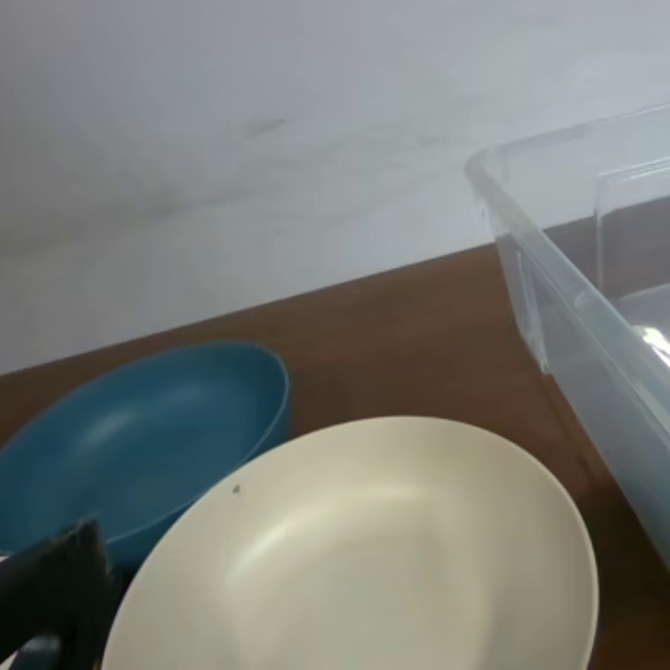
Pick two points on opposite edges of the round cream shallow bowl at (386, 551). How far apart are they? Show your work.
Real span ≈ 19.5 cm
Opposite edges: (159, 543), (589, 543)
Span in the image = 589 - 159 = 430 px
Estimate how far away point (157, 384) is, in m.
0.467
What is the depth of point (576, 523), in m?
0.245
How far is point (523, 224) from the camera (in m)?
0.280
